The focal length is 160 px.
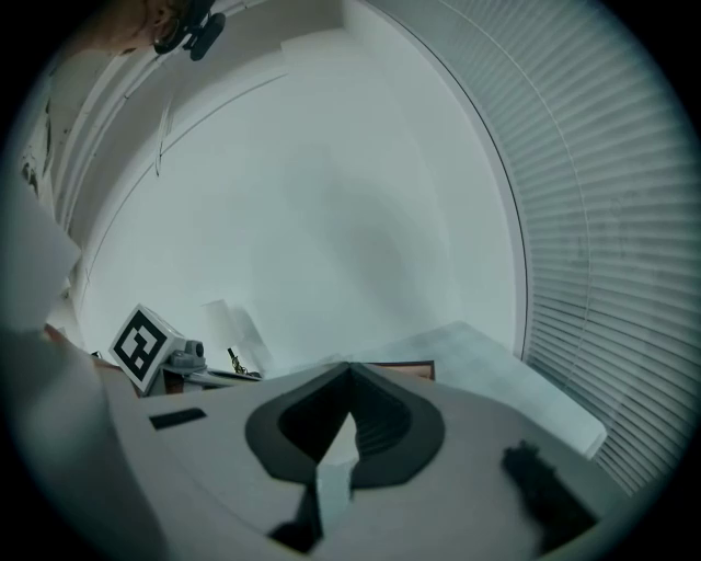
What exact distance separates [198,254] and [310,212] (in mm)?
549

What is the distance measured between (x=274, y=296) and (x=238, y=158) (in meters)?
0.625

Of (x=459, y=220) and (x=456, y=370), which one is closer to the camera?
(x=456, y=370)

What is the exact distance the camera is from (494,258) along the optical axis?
1.263 ft

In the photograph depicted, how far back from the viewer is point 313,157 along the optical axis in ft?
1.800

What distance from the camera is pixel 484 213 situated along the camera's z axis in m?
0.375

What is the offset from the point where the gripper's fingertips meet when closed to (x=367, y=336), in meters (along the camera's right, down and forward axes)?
(0.070, 0.173, 0.516)

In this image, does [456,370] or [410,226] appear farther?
[410,226]

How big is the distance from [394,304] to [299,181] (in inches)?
23.23

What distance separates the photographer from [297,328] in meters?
0.617

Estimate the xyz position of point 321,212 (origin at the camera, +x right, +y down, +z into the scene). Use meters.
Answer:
(-0.109, -0.244, 0.573)

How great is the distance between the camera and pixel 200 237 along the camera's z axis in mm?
574

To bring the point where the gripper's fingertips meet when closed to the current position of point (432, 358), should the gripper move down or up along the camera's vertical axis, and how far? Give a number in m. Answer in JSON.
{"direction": "down", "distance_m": 0.205}

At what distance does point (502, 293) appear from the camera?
380mm

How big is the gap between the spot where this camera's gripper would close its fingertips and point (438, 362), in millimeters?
488

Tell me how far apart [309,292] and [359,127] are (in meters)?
0.695

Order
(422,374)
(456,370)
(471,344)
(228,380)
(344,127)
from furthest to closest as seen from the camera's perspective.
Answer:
(344,127), (471,344), (456,370), (422,374), (228,380)

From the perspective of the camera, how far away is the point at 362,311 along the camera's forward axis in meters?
0.612

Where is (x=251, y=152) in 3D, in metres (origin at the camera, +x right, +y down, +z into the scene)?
(-0.425, -0.536, 0.539)

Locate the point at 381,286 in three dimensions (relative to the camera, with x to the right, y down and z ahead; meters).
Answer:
(0.112, 0.028, 0.604)

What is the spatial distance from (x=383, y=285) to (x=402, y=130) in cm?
65.2

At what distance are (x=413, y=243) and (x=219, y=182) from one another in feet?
2.820

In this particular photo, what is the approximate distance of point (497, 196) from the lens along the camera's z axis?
1.023 ft

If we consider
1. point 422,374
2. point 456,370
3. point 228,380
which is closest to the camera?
point 228,380

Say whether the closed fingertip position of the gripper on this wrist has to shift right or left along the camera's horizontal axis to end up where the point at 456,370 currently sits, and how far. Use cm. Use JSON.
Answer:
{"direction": "right", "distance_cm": 30.5}

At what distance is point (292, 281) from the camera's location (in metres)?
0.597
